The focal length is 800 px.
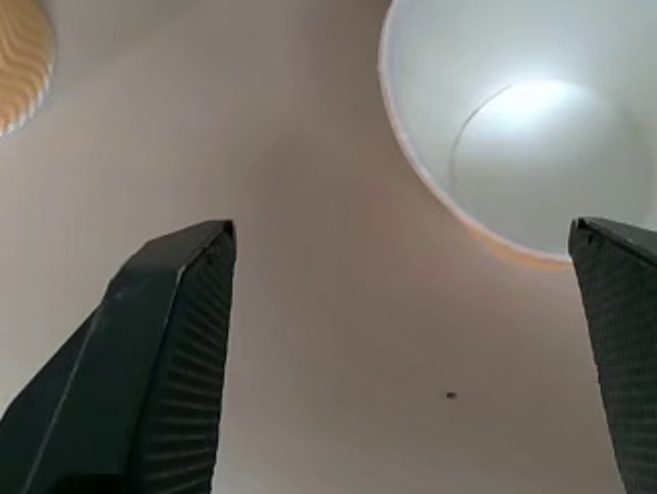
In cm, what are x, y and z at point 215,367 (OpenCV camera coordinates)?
(-1.2, 1.3, 8.9)

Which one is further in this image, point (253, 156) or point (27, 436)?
point (253, 156)

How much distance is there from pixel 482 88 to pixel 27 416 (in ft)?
0.563

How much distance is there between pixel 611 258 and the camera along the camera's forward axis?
0.094 meters

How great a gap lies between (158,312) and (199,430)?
0.047 feet

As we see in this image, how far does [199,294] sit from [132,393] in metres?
0.018

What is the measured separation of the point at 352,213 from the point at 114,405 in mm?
169

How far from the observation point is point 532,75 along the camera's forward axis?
0.217 m

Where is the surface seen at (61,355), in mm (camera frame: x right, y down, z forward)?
(-24, 10, 71)

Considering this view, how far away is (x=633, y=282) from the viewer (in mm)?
86

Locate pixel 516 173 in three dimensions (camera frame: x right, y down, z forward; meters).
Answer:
(0.053, -0.021, 0.223)

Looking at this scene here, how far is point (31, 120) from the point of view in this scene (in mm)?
252

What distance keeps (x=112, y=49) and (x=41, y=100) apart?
0.028 meters

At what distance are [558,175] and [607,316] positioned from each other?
0.439 feet

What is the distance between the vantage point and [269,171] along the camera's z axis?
0.239 m

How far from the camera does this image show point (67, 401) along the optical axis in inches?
2.64

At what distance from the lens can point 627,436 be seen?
8.9 cm

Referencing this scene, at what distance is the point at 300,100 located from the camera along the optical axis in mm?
240

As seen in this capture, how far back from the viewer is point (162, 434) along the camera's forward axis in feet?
0.226
